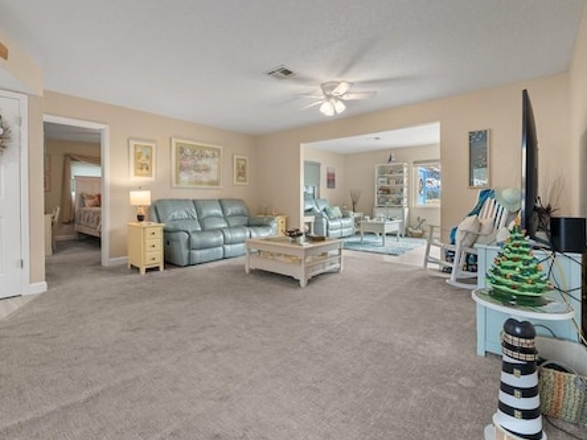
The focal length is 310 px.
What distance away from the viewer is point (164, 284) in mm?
3563

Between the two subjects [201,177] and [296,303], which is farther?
[201,177]

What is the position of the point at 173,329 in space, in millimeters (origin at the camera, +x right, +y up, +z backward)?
(-945, -842, -2369)

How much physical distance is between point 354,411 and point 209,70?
3332 millimetres

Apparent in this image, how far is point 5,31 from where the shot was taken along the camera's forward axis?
229 cm

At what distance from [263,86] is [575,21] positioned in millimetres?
2882

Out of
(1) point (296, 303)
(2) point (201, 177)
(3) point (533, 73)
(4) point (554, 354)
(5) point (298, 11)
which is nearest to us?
(4) point (554, 354)

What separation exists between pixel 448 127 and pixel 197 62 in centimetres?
354

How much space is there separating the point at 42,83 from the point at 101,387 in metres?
3.51

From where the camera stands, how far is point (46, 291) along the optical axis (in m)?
3.15

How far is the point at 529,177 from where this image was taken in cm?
192

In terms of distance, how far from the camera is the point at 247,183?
682 cm

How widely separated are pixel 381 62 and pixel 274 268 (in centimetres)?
261

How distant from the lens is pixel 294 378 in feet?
5.97

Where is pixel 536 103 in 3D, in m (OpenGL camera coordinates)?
(2.83, 1.40, -4.02)

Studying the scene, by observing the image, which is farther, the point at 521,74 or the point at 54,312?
the point at 521,74

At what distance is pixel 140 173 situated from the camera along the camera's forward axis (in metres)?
4.81

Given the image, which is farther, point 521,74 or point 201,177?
point 201,177

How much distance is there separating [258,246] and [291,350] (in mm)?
2047

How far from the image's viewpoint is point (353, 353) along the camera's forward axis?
85.0 inches

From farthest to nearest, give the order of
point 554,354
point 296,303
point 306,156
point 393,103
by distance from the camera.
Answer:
1. point 306,156
2. point 393,103
3. point 296,303
4. point 554,354

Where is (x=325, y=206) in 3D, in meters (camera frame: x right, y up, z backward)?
(0.73, 0.37, -8.02)

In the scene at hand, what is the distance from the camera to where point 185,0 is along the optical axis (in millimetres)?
2074
